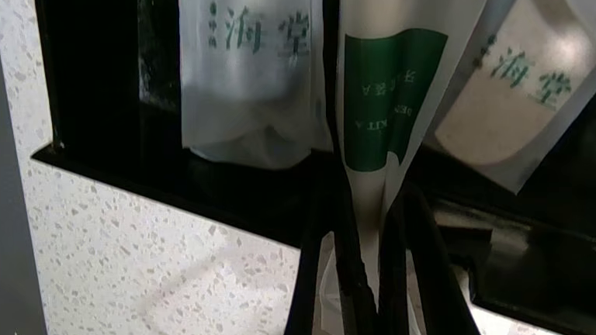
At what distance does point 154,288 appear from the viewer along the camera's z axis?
0.246 m

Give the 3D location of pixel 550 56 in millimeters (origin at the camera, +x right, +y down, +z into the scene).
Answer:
(63, -28, 127)

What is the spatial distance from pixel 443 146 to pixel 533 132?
0.081 ft

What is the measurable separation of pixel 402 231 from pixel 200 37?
6.5 centimetres

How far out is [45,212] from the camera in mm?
244

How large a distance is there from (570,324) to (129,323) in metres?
0.219

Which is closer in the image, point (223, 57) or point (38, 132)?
point (223, 57)

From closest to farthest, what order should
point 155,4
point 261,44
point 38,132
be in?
point 261,44, point 155,4, point 38,132

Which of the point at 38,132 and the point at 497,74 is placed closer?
the point at 497,74

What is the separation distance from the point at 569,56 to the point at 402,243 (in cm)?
6.5

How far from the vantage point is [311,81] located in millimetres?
132

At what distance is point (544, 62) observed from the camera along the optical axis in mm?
128

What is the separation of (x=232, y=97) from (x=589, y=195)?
0.349ft

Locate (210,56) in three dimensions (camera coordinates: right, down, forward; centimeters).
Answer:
(-2.1, -2.6, 12.5)

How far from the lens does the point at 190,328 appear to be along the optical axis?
252mm

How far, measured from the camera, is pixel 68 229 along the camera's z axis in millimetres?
245

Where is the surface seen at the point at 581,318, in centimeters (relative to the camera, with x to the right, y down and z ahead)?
(7.1, 3.8, 12.0)

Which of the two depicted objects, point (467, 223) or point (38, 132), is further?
point (38, 132)

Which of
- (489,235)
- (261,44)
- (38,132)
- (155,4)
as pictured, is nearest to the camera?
(261,44)

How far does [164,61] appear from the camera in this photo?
0.565 feet

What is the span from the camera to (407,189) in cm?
12.2

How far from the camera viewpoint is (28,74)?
20.8cm

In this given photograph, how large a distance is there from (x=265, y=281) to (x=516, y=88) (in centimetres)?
13.4
